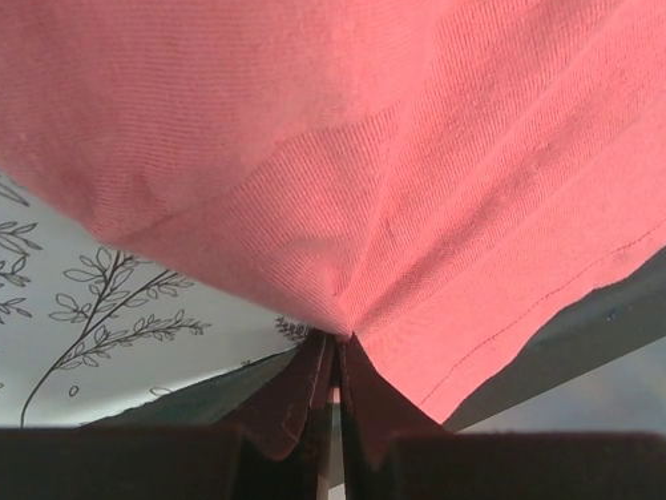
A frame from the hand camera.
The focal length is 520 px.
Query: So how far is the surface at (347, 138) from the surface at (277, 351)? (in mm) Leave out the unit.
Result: 69
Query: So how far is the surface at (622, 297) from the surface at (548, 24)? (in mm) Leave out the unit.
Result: 151
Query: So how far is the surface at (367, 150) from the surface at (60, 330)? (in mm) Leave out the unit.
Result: 75
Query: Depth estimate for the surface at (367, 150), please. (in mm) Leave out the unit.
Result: 107
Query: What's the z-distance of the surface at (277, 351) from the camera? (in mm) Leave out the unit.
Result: 146
